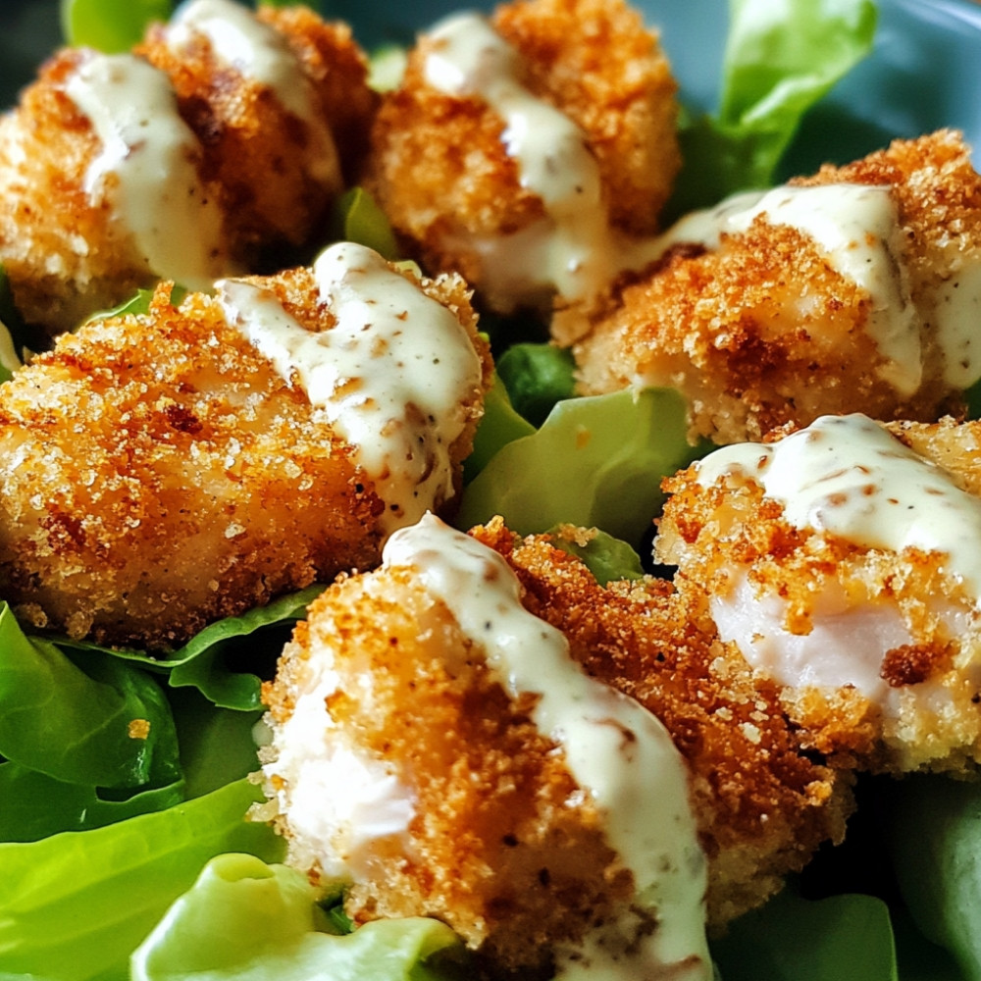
distance from camera to point (x=283, y=396) (m): 0.167
point (x=145, y=618) to the green lettuce leaf at (x=224, y=653) straight line (m): 0.009
the green lettuce leaf at (x=224, y=653) depth (m): 0.165
point (x=237, y=501) compared to the breaded chicken piece at (x=507, y=779), nearer: breaded chicken piece at (x=507, y=779)
point (x=547, y=455) camera distance (m): 0.181
